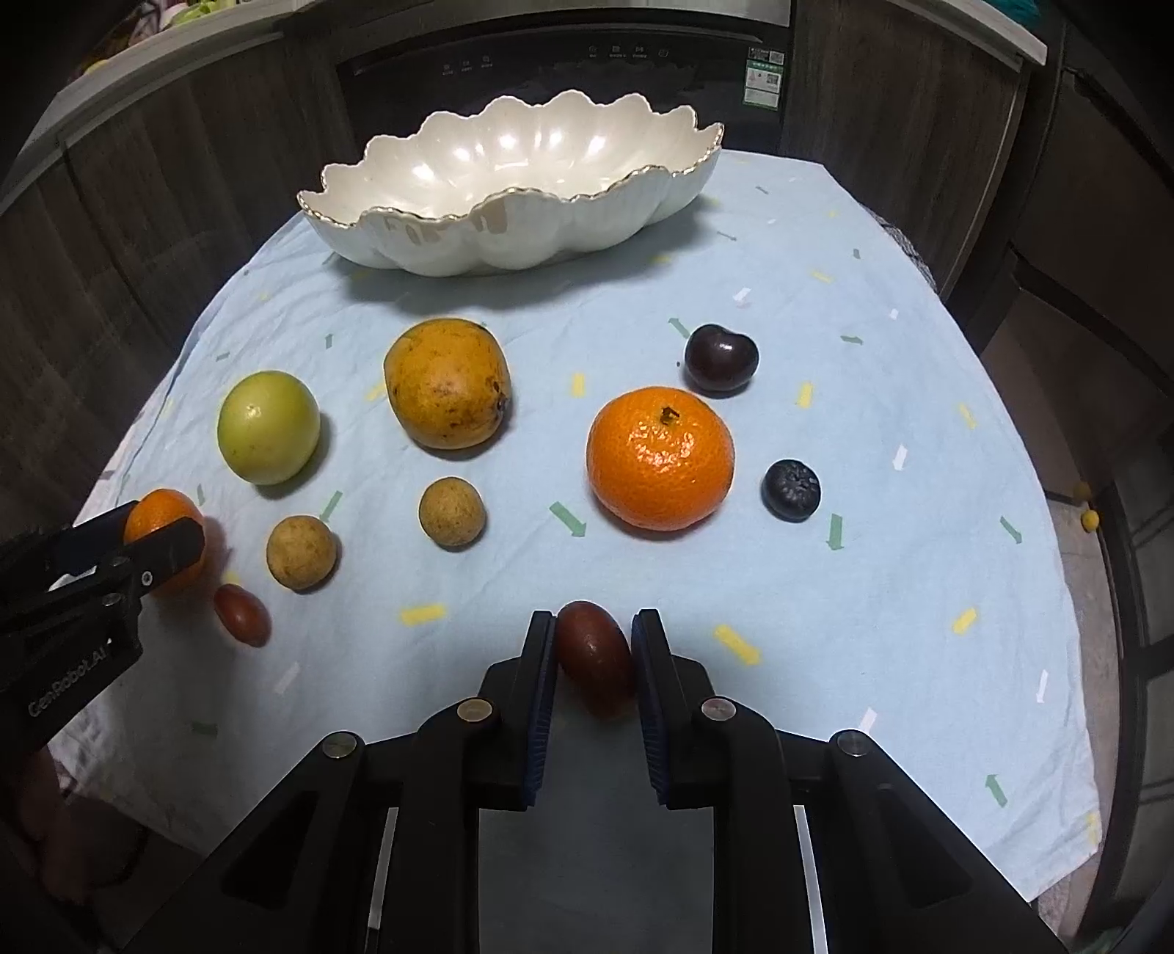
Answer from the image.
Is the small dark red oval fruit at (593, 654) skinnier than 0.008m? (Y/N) N
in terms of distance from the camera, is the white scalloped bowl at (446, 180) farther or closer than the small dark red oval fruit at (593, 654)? Farther
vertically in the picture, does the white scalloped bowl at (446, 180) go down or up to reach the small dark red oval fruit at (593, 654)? Down
